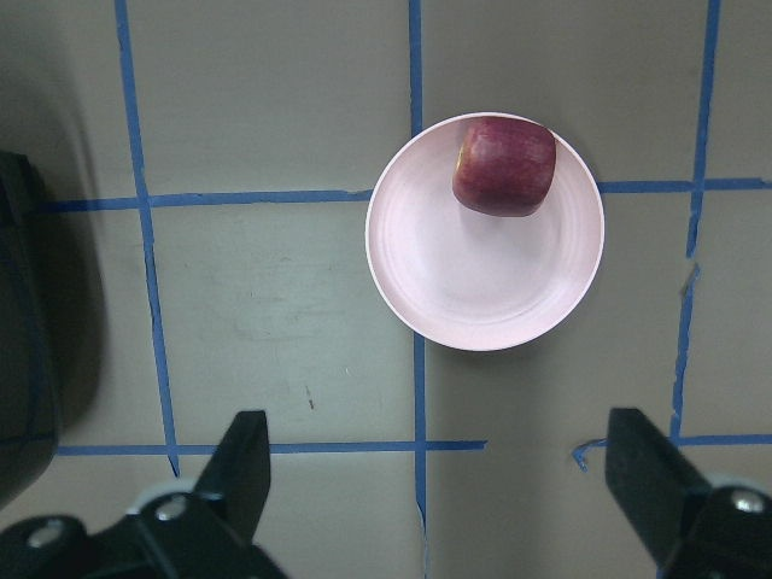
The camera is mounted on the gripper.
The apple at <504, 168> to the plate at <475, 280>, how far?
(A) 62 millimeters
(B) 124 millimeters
B
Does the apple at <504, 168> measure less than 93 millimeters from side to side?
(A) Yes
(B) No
A
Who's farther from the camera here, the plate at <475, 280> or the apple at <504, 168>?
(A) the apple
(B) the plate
B
